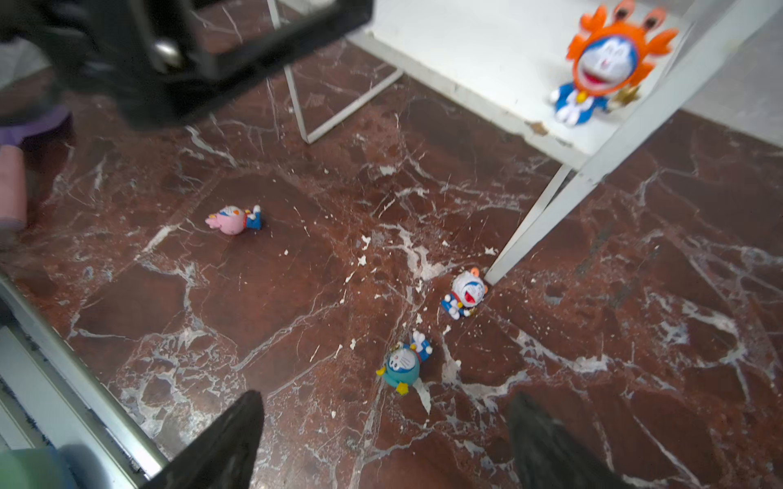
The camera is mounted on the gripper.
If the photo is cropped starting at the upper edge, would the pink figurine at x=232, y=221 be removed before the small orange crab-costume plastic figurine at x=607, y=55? No
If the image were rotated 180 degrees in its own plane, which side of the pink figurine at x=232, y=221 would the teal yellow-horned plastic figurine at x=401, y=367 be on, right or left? Left
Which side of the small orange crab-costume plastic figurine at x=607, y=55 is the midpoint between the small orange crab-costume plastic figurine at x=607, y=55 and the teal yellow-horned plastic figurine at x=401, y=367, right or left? Left
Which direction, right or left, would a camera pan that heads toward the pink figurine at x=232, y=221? Left
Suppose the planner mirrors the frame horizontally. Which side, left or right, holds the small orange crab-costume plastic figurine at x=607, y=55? Left
